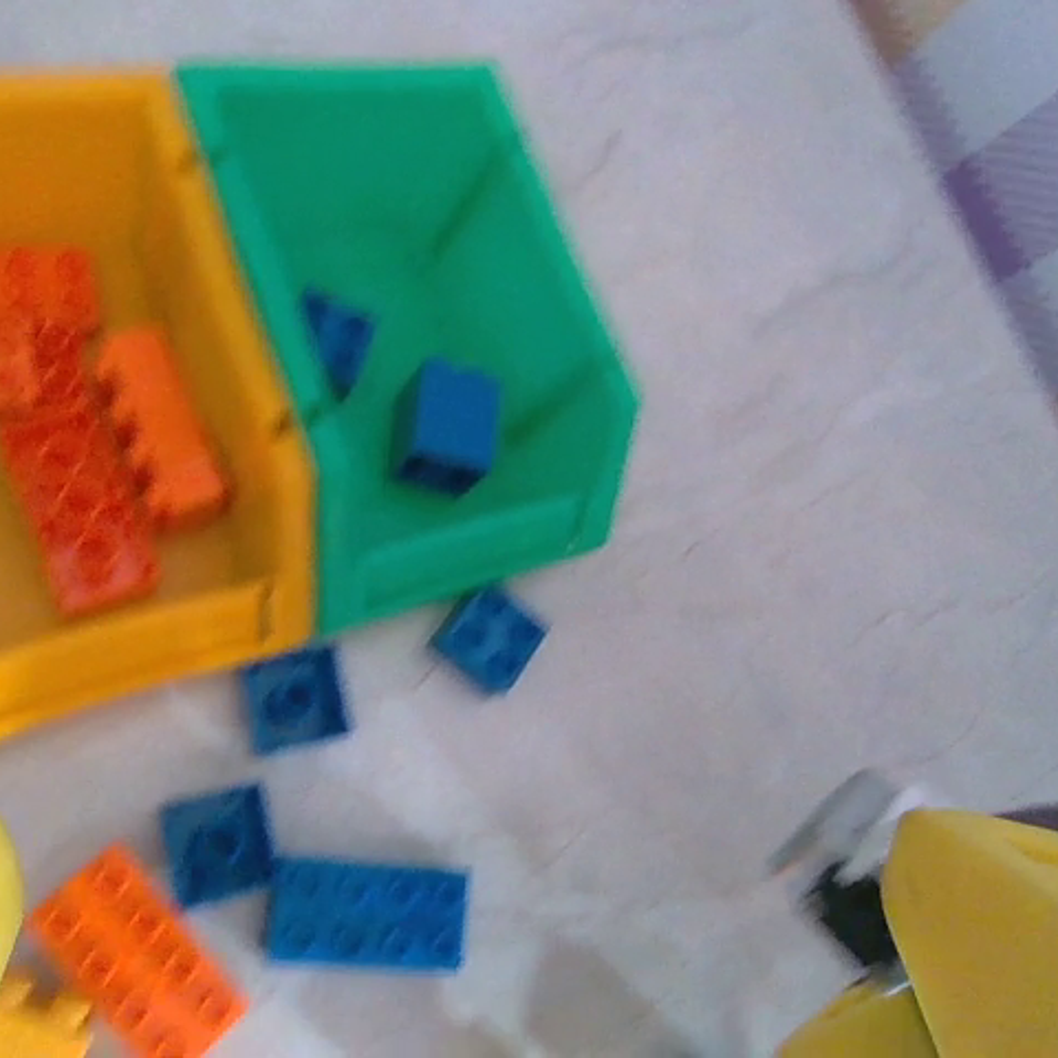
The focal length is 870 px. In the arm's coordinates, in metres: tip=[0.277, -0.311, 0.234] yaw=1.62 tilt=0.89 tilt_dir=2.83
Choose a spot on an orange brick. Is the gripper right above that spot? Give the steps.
Orange brick: at (115, 937)
Spot straight below the gripper: (194, 856)
Error right in the picture ≈ -0.020 m
Error up in the picture ≈ -0.021 m
Picture right, in the arm's axes = (cos(yaw), sin(yaw)) = (cos(1.62), sin(1.62)) = (-0.049, 0.999)
Picture up, in the arm's axes = (-sin(yaw), cos(yaw)) = (-0.999, -0.049)
Move = error right · picture right + error up · picture up = -0.020 · (-0.049, 0.999) + (-0.021) · (-0.999, -0.049) = (0.022, -0.019) m
New position = tip + move = (0.277, -0.311) + (0.022, -0.019) = (0.299, -0.330) m
Length of the move = √(0.022² + (-0.019)²) = 0.029 m
Lined up (within 0.02 m)? 0.029 ≥ 0.02, so no
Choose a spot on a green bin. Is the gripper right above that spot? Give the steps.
Green bin: at (380, 188)
Spot straight below the gripper: (194, 856)
Error right in the picture ≈ 0.048 m
Error up in the picture ≈ 0.253 m
Picture right, in the arm's axes = (cos(yaw), sin(yaw)) = (cos(1.62), sin(1.62)) = (-0.049, 0.999)
Picture up, in the arm's axes = (-sin(yaw), cos(yaw)) = (-0.999, -0.049)
Move = error right · picture right + error up · picture up = 0.048 · (-0.049, 0.999) + 0.253 · (-0.999, -0.049) = (-0.255, 0.036) m
New position = tip + move = (0.277, -0.311) + (-0.255, 0.036) = (0.022, -0.275) m
Length of the move = √((-0.255)² + 0.036²) = 0.258 m
Lined up (within 0.02 m)? 0.258 ≥ 0.02, so no
